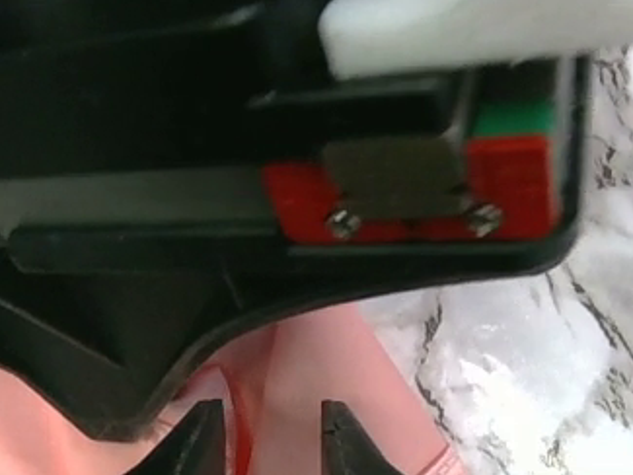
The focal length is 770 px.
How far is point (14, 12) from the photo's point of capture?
5.5 cm

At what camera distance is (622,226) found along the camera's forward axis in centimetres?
16.9

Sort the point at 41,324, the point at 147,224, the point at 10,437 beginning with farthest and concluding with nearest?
the point at 10,437
the point at 41,324
the point at 147,224

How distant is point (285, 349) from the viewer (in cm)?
16.7

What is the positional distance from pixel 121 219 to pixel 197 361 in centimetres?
5.7

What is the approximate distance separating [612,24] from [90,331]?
0.100 m

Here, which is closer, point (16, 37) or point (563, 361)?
point (16, 37)

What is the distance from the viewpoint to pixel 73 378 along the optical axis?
0.453 ft

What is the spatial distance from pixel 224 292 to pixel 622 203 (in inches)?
4.17

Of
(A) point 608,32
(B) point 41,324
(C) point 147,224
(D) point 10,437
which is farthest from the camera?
(D) point 10,437

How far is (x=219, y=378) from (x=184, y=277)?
6.3cm

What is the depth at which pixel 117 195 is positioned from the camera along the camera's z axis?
0.201 ft

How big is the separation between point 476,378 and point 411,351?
0.015 m

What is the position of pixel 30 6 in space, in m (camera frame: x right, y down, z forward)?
(-0.020, -0.016, 0.055)

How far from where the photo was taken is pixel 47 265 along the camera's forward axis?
0.225 ft

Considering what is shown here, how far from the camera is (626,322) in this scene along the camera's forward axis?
0.168m

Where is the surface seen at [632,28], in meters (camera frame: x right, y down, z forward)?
(0.016, -0.011, 0.041)

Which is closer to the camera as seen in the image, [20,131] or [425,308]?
[20,131]

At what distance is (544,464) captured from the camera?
16.7 cm

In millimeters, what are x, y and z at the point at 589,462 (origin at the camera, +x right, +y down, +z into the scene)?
(61, 50, 166)

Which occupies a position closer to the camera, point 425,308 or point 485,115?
point 485,115

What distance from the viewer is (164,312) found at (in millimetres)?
114

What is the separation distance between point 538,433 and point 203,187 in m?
0.132
